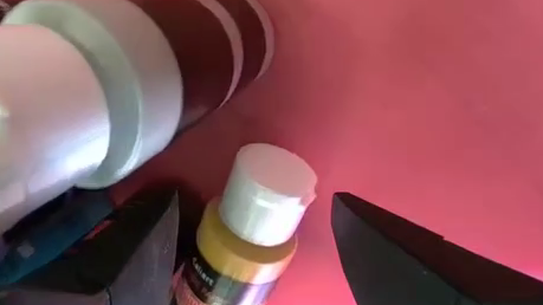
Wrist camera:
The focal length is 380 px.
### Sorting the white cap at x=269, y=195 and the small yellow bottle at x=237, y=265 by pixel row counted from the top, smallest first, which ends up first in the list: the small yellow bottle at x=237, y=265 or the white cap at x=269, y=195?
The white cap

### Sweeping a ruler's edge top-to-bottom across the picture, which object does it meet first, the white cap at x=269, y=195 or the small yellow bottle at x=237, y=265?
The white cap

